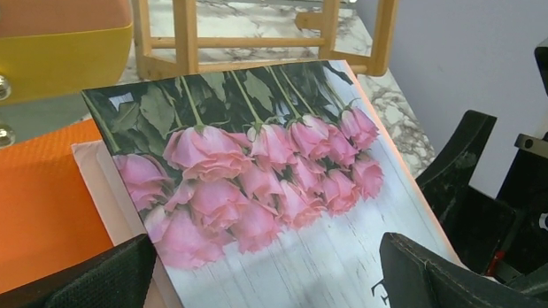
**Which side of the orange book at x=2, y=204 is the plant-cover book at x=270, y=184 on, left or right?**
right

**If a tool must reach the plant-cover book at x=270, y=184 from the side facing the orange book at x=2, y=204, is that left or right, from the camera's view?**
left

